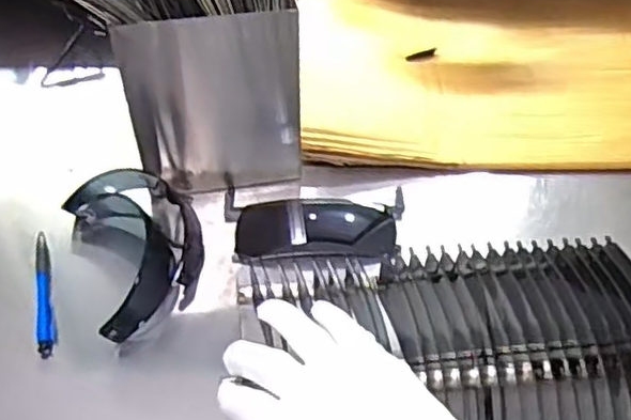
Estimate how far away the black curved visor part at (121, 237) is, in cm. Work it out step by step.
Edges: (96, 175), (145, 333)
Real size across the line of sight ≈ 14.8 cm
Size in the image = √((145 − 96)² + (333 − 175)²) = 165 px
Focal length ≈ 690 px
Distance from the camera = focal length × real size ÷ size in the image = 690 × 14.8 ÷ 165 = 61.9 cm
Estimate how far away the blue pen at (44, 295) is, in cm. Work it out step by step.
Edges: (44, 234), (44, 359)
Real size across the line of sight ≈ 10.9 cm
Size in the image = 359 − 234 = 125 px
Distance from the camera = focal length × real size ÷ size in the image = 690 × 10.9 ÷ 125 = 60.2 cm
